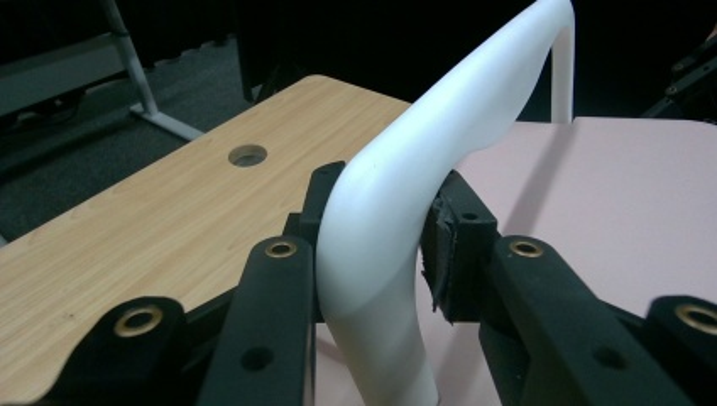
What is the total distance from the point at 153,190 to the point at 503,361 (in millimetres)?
442

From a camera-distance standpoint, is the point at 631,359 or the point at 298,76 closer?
the point at 631,359

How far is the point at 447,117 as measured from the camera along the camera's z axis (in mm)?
97

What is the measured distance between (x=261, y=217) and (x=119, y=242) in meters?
0.140

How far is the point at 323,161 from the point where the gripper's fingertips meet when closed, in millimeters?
372

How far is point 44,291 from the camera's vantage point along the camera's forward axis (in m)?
0.321

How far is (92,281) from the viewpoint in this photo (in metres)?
0.330

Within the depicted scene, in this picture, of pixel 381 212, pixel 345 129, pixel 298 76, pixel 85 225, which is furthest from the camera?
pixel 298 76

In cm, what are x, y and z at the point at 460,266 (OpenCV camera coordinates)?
(2.4, 1.5, 8.5)

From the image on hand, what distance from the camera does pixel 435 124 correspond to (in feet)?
0.312

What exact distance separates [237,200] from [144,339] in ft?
1.226

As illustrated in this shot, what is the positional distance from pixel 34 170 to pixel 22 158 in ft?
0.375

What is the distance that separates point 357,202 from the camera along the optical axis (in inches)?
3.32

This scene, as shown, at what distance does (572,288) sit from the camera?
6.6cm

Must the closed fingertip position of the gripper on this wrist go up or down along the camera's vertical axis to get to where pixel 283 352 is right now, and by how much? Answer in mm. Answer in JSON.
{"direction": "down", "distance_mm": 26}

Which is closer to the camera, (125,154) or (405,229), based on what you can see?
(405,229)

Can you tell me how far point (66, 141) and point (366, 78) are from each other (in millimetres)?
1348

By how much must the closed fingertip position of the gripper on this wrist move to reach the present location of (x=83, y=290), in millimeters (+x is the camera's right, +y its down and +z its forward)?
(-249, 82, 215)

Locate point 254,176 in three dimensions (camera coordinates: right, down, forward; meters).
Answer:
(-0.126, -0.032, 0.446)

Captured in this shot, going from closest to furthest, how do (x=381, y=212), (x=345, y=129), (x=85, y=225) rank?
1. (x=381, y=212)
2. (x=85, y=225)
3. (x=345, y=129)

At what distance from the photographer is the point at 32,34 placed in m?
1.552

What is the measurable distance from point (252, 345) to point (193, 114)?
192.3 centimetres

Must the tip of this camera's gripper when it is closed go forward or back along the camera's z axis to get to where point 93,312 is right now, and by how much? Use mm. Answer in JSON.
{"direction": "forward", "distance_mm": 200}

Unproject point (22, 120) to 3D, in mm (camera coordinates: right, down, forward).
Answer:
(-1544, -379, 1675)

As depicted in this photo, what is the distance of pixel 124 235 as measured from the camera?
371 millimetres

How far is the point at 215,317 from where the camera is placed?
0.236 feet

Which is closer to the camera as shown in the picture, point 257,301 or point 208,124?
point 257,301
